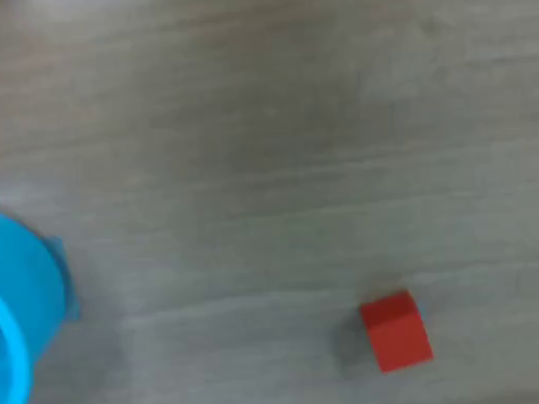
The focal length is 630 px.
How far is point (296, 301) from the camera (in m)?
0.31
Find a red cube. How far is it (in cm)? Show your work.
Location: (393, 319)
Edges: (385, 298), (407, 365)
Span in pixels = √((407 − 385)² + (365 − 298)²) = 71 px
Real span ≈ 3.4 cm
Depth = focal length × real span ÷ span in pixels = 630 × 3.4 ÷ 71 = 30.2 cm
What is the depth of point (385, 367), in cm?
29.8
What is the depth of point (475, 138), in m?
0.29
